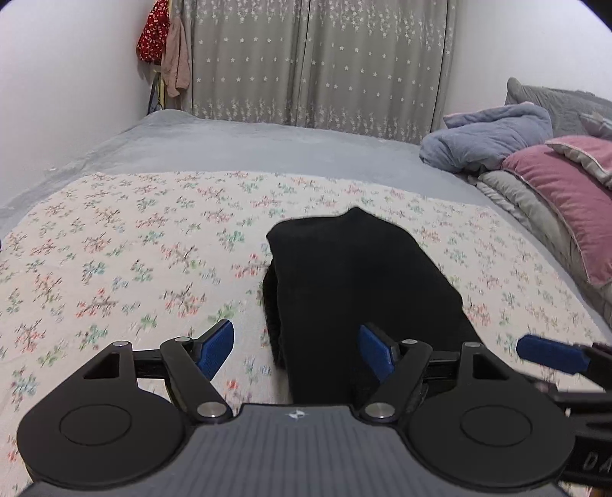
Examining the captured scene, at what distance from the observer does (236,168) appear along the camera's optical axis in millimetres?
658

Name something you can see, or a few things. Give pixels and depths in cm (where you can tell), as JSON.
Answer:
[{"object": "blue blanket", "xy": [497, 142], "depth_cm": 80.0}, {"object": "floral bedspread", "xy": [115, 268], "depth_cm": 32.3}, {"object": "black pants", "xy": [356, 291]}]

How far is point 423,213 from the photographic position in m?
0.561

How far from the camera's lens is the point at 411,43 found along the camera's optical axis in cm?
164.0

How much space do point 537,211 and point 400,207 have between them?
42.7cm

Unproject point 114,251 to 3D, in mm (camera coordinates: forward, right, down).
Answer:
(350, -261, -14)

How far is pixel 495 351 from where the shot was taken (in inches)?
10.47

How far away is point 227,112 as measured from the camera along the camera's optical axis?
2.023m

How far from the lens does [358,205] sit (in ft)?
1.786

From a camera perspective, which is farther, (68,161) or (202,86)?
(202,86)

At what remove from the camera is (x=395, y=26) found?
61.82 inches

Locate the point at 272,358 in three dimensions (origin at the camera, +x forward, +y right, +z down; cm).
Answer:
(25.0, -2.2, 8.9)

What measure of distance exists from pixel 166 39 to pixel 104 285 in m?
2.222

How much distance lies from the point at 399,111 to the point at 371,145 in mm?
1259

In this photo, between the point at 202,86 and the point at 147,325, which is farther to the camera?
the point at 202,86

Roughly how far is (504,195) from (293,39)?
1.876m

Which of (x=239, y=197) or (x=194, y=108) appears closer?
(x=239, y=197)

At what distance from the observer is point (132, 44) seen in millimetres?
1411
